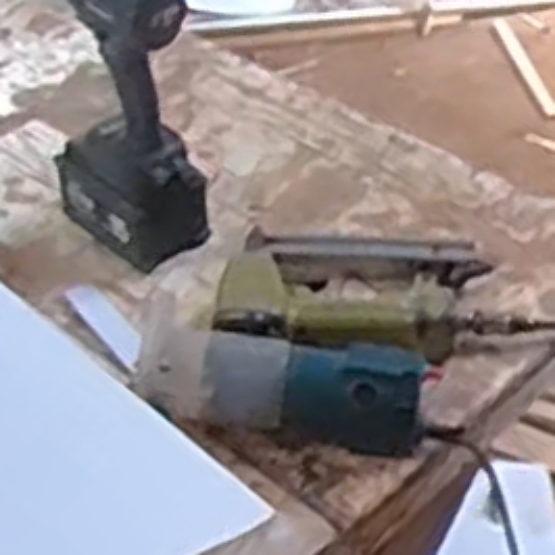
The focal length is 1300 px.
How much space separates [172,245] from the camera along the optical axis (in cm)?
117.4

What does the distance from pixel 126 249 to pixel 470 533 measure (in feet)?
2.074

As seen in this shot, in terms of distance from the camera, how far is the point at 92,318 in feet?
3.732

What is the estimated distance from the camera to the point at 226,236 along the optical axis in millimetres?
1204

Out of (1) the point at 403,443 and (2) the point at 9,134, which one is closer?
(1) the point at 403,443

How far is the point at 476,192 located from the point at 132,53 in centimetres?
37.5

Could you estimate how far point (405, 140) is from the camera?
1.298 m

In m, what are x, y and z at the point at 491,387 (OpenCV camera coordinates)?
(0.173, 0.088, 1.063)

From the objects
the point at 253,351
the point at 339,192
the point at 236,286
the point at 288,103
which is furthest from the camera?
the point at 288,103

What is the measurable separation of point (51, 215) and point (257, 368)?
1.102ft

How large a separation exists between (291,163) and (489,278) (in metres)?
0.260

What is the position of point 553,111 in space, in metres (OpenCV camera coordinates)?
(0.593, -0.355, 2.770)

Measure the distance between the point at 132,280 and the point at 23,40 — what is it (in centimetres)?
48.4

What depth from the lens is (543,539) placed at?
1842 millimetres

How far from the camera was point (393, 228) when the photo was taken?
1205 mm

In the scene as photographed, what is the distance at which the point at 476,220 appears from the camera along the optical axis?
122.2 cm

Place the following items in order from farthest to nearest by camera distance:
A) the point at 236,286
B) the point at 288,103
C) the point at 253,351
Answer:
the point at 288,103
the point at 236,286
the point at 253,351

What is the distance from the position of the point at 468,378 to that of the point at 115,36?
0.402 metres

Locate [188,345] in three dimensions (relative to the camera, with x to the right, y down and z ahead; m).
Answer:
(-0.067, 0.050, 0.981)

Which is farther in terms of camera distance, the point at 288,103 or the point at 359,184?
the point at 288,103

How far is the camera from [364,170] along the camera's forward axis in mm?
1272

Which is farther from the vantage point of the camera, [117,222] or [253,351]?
[117,222]

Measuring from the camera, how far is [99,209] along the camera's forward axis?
1178mm
